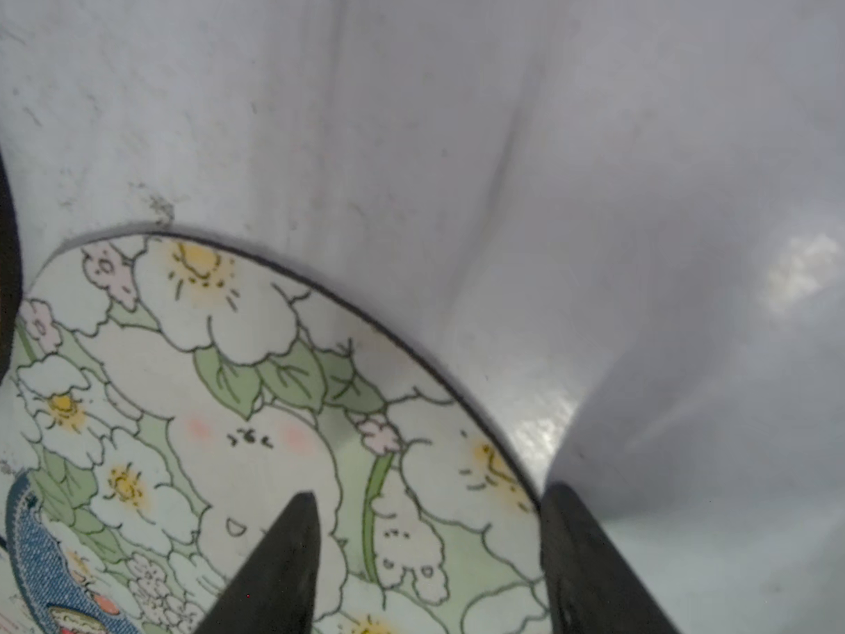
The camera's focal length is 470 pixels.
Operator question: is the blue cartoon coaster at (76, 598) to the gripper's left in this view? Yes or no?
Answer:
yes
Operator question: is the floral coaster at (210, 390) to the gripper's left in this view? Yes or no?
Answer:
yes
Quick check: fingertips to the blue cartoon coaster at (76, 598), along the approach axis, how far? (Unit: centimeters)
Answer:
4.6 cm
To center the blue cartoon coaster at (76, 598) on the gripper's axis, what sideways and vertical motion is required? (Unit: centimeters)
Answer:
left by 14.2 cm and down by 11.2 cm
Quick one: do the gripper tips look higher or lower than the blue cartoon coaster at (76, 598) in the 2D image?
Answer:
higher
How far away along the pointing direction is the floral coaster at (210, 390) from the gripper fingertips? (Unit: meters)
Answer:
0.021 m
